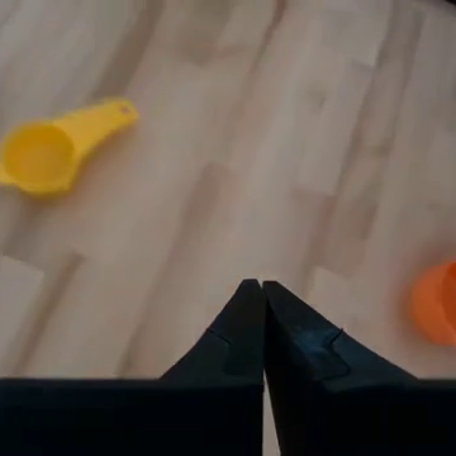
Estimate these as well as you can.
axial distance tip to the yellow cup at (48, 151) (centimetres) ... 28.1
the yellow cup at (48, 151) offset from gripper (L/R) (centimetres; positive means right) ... -17.6
